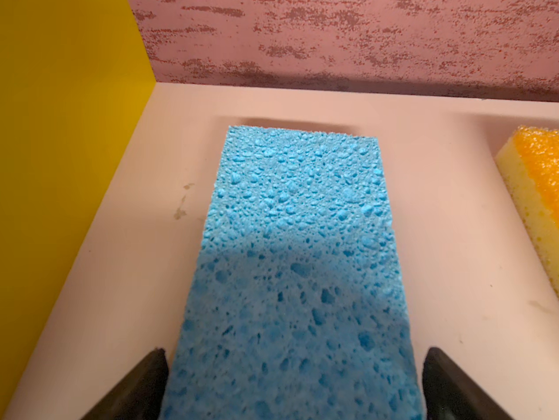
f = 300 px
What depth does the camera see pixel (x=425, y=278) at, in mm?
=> 122 mm.
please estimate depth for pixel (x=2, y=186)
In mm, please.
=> 95 mm.
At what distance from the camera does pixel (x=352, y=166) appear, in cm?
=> 12.6 cm.
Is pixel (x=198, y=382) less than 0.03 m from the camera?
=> No.
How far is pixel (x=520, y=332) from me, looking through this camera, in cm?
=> 11.1 cm.
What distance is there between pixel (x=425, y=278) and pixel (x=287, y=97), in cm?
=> 12.3 cm.
